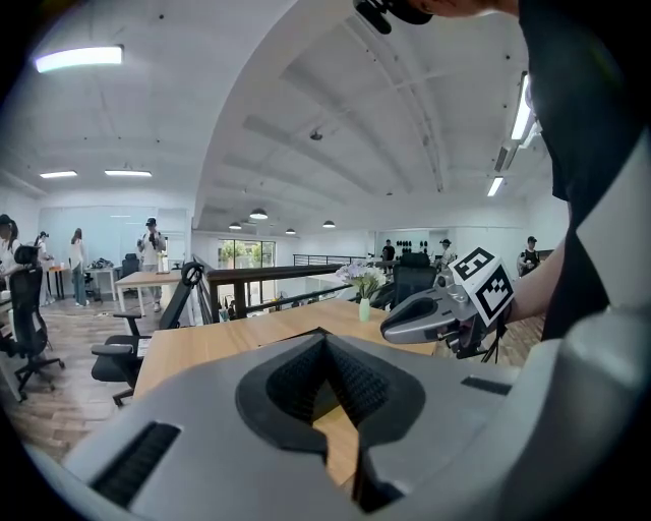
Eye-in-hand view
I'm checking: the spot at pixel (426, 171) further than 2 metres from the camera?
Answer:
yes
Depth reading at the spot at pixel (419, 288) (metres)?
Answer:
1.64 metres
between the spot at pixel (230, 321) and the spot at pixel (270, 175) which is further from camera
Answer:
the spot at pixel (270, 175)
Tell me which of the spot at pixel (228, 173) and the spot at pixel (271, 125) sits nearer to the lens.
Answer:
the spot at pixel (271, 125)
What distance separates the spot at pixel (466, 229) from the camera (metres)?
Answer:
4.11 metres
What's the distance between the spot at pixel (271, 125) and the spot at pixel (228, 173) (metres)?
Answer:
2.23 metres
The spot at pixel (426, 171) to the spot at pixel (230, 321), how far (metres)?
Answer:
5.54 metres
